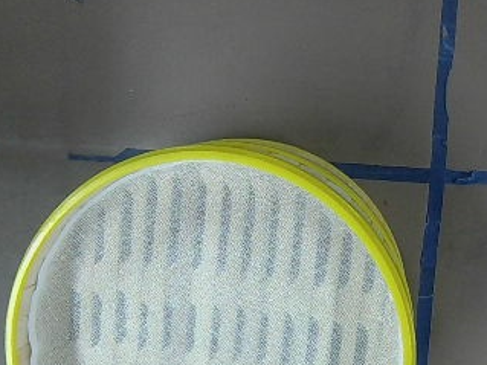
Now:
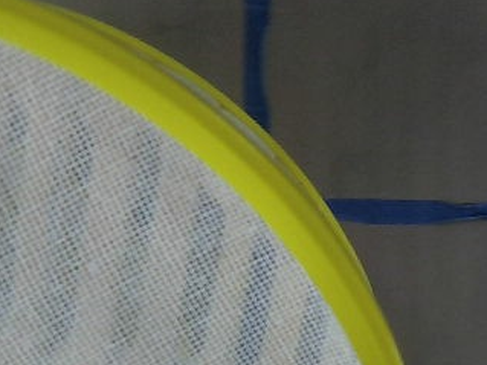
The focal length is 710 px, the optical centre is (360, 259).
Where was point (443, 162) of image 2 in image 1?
out of view
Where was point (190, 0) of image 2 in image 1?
[407, 53]
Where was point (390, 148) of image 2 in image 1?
out of view
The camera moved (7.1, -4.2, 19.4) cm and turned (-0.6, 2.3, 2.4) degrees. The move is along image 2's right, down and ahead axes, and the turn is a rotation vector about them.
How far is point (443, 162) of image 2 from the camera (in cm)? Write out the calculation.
Same point in image 1: out of view, so can't triangulate
Depth by eye ≈ 28.2 cm
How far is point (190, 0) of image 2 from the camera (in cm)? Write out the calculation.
Same point in image 1: (407, 53)
Lens distortion: small
Corrected for the turn = (407, 53) rotated by (0.6, -2.3, -2.4) degrees = (370, 44)
Disparity in x = 370 − 190 = 180 px
Pixels from centre = 370 − 360 = 10 px
Depth = (focal length × move right − pixels from centre × move ahead) ÷ disparity = (710 × 7.1 − 10 × 19.4) ÷ 180 = (5041 − 194) ÷ 180 = 4847 ÷ 180 = 26.9 cm
